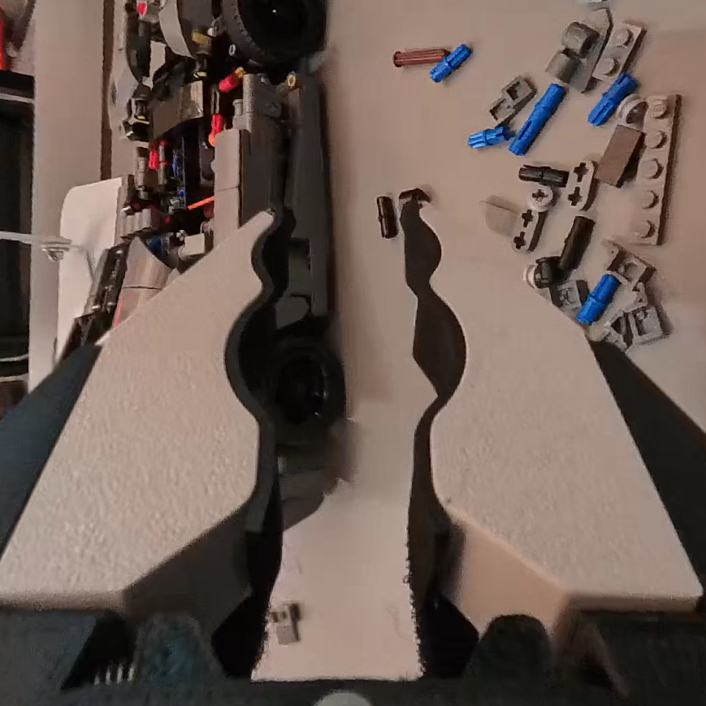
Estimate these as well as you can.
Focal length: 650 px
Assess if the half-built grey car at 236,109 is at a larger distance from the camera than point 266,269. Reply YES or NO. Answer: YES
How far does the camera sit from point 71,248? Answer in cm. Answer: 46.7 cm
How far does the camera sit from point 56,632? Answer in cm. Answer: 6.3 cm
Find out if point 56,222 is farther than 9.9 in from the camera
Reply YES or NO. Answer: YES
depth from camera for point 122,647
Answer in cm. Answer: 6.7 cm
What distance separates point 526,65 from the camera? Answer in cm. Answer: 20.1 cm
